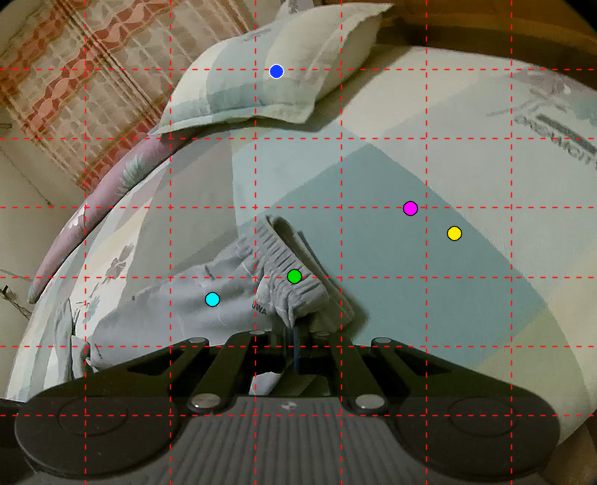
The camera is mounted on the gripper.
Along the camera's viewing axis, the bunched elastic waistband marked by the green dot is 6.6 inches out.
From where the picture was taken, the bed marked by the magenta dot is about 7.7 inches away.
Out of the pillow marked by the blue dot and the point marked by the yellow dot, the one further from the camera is the pillow marked by the blue dot.
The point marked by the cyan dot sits 7.9 inches from the camera.
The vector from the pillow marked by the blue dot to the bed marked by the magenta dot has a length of 13.5 inches.
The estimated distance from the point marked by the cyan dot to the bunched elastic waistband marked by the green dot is 2.8 inches.
